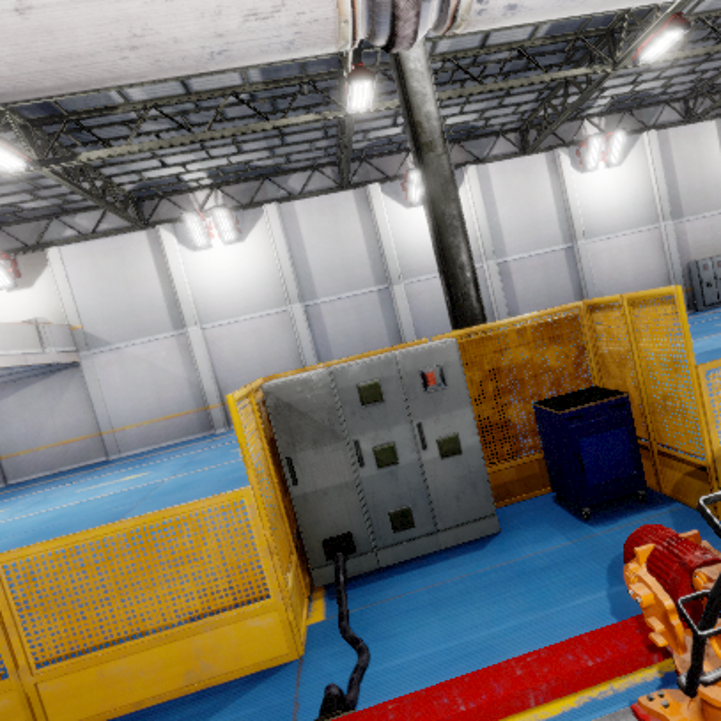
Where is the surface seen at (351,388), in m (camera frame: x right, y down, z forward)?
(-0.04, 0.30, 5.93)

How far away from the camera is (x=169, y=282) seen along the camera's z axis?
2255 centimetres

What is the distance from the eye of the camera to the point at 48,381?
22.7 m

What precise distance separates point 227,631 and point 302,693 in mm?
847

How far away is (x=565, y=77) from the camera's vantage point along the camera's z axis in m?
15.2

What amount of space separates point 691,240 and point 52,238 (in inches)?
1005

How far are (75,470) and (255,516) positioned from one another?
20.0 meters

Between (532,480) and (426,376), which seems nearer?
(426,376)

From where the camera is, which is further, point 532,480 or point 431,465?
point 532,480

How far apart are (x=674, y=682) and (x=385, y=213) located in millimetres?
20871

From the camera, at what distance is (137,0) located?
1.31m

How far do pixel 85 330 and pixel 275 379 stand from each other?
18.5m

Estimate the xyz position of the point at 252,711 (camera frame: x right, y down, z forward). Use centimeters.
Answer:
(-75, 256, 421)

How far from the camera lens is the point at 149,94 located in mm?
14668

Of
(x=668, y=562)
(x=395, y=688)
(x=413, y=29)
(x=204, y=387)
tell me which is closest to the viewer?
(x=413, y=29)

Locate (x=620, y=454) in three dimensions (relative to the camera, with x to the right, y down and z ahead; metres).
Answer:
(2.81, 1.01, 5.71)

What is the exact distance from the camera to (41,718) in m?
4.67

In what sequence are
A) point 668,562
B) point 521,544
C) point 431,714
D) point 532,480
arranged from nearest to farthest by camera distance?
point 668,562 < point 431,714 < point 521,544 < point 532,480

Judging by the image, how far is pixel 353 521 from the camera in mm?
5982

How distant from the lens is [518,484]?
6823 mm

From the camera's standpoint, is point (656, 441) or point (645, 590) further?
point (656, 441)

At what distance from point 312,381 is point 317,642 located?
2.42 m

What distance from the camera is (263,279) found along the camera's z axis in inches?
893
